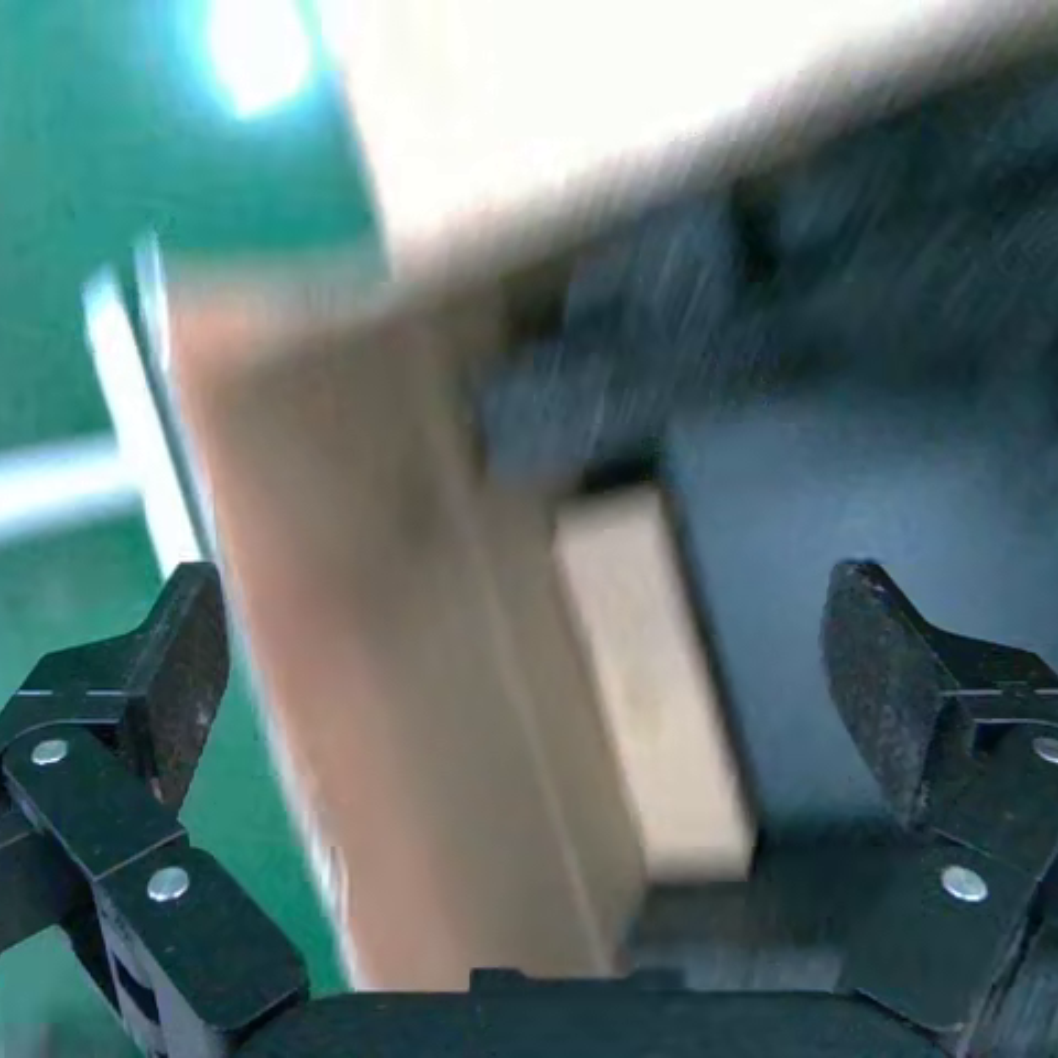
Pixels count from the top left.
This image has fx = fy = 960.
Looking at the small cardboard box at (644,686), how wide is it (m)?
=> 0.050
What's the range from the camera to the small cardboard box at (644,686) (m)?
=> 0.433
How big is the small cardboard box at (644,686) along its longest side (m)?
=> 0.188
